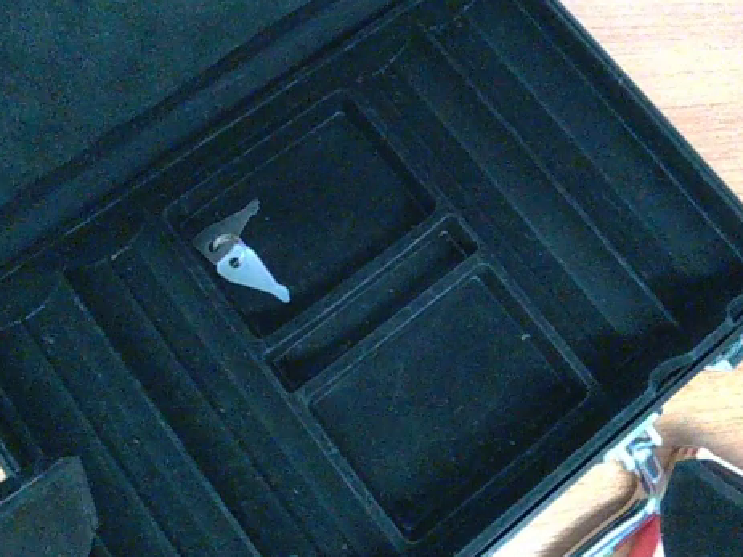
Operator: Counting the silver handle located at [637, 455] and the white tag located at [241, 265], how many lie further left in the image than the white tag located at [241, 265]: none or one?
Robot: None.
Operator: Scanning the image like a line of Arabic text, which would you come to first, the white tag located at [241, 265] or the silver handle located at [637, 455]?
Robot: The silver handle.
